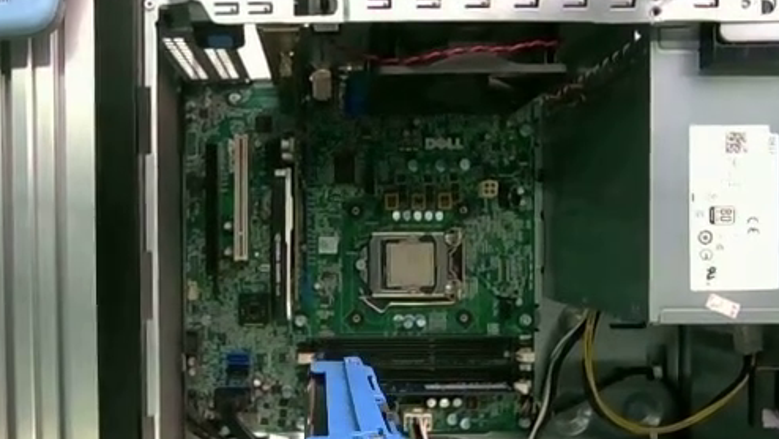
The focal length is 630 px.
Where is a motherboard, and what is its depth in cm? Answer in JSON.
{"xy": [371, 239], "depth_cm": 43.3}
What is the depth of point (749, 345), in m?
0.35
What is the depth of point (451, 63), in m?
0.29
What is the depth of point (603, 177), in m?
0.34
